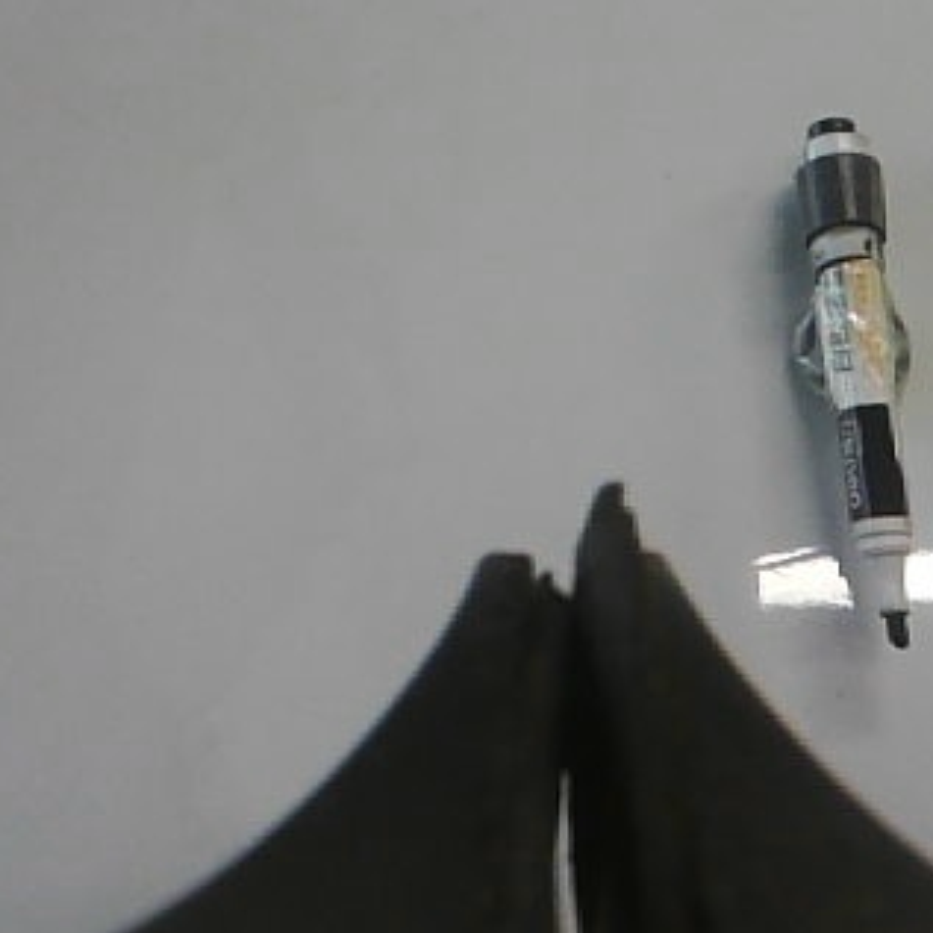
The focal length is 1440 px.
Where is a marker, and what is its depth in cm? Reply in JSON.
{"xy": [860, 363], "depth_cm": 36.8}
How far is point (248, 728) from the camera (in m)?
0.379
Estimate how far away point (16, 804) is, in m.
0.378
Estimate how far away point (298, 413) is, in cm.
39.9
